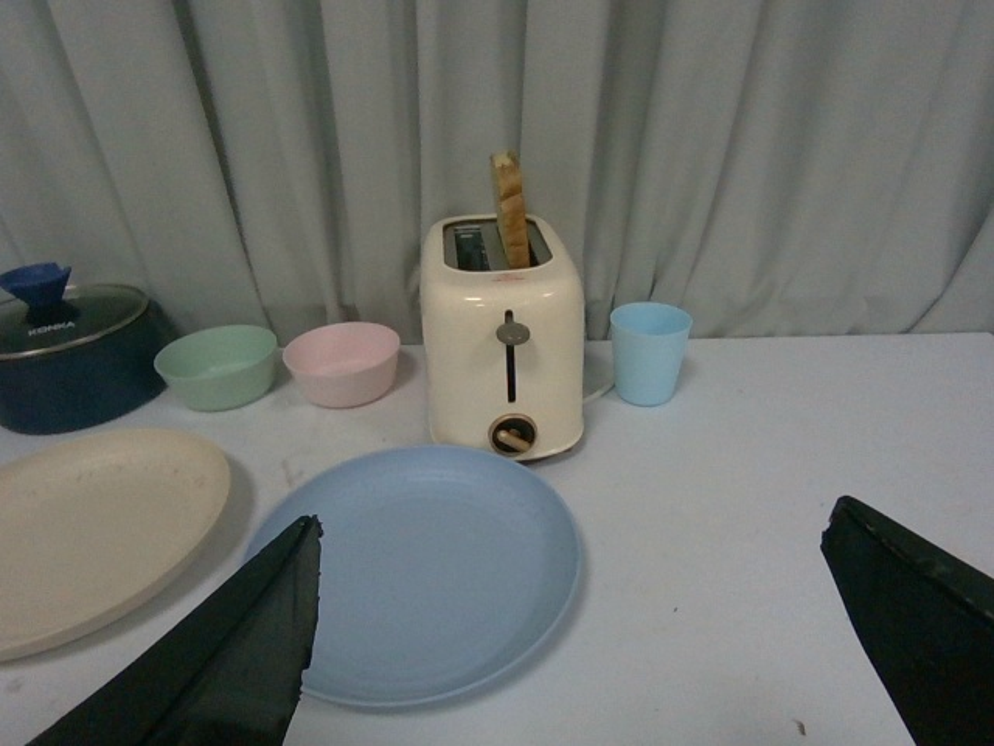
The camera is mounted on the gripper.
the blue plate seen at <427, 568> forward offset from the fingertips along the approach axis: 230 mm
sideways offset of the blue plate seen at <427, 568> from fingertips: Left: 57 mm
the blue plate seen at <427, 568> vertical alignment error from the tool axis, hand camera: Down: 258 mm
